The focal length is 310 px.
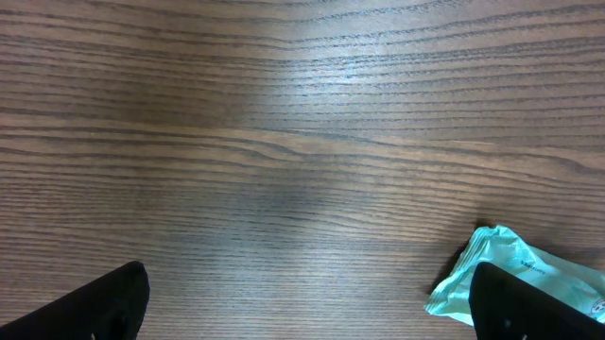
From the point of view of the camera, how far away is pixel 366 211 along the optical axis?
209mm

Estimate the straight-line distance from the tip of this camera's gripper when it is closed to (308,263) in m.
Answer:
0.126

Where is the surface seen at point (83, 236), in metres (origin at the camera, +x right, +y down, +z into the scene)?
(-0.142, 0.042, 0.195)

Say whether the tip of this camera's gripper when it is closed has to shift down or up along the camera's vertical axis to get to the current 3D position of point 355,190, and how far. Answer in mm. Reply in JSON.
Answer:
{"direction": "up", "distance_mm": 21}

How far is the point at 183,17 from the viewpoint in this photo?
0.163 m

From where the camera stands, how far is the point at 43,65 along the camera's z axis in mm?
163

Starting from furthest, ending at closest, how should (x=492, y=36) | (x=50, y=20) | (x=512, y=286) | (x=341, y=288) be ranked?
(x=341, y=288), (x=492, y=36), (x=50, y=20), (x=512, y=286)

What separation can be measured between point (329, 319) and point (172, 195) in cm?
14.8

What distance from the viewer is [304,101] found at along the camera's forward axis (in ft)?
0.600

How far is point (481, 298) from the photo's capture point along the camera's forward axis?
0.080 m

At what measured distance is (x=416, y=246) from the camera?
222 millimetres

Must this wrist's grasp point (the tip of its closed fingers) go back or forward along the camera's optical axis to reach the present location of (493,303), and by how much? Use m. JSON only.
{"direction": "back", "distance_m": 0.020}

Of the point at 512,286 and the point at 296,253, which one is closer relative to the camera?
the point at 512,286

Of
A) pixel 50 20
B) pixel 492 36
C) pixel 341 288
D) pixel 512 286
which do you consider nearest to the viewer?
pixel 512 286

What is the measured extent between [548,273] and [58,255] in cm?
34.1

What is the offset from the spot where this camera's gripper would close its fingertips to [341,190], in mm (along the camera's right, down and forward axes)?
(26, -21, 107)

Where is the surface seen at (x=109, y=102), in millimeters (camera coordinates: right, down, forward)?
(-110, -39, 172)

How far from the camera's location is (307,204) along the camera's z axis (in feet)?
0.666

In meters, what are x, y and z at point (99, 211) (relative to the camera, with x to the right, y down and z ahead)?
(-0.128, 0.025, 0.191)

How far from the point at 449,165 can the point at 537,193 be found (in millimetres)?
74

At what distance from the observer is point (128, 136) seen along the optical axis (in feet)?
0.587

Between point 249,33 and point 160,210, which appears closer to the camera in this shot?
point 249,33

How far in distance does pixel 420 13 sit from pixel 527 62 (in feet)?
0.253

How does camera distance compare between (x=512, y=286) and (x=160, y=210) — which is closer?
(x=512, y=286)

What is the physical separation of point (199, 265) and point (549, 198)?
254 mm

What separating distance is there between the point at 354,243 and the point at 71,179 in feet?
0.604

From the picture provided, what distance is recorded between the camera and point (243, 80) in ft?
0.577
